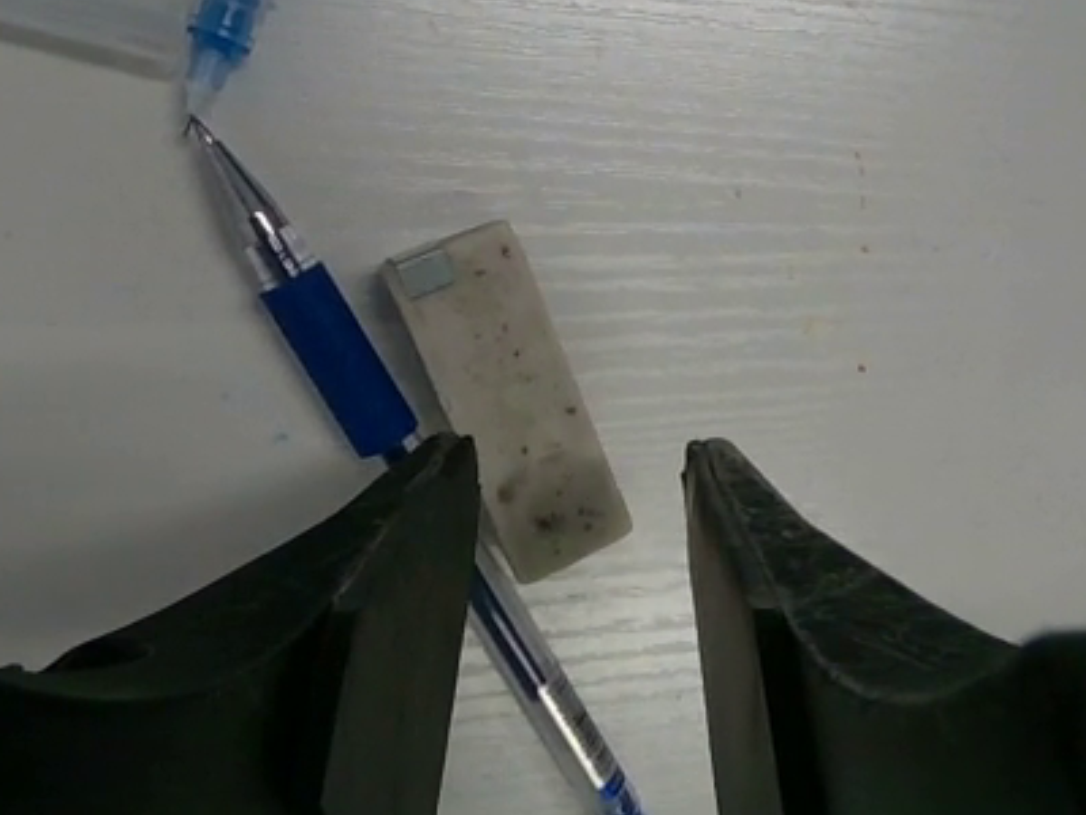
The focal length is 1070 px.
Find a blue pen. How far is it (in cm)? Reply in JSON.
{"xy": [305, 305], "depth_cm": 15.3}
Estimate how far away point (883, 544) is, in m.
0.19
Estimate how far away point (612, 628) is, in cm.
18.1
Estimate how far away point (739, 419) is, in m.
0.18
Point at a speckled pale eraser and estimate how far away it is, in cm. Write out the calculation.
Position in the image: (468, 297)
Opposite edges: (443, 240), (582, 559)
Apparent size = √((582 − 443)² + (559 − 240)²) = 348 px
True size ≈ 5.4 cm
Depth = focal length × true size ÷ apparent size = 1070 × 5.4 ÷ 348 = 16.6 cm
